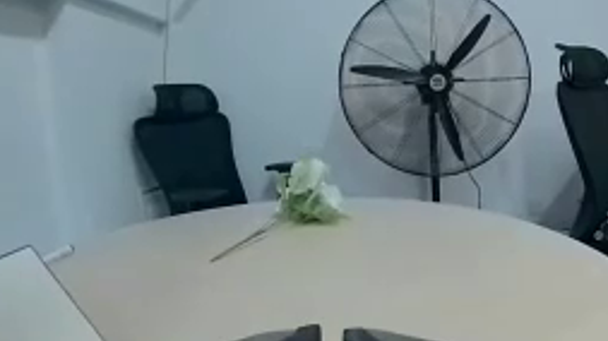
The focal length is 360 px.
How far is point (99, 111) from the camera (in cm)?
128.0
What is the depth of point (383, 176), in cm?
185.1
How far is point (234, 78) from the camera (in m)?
1.83
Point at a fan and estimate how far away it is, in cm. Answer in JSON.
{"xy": [433, 66], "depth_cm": 145.3}
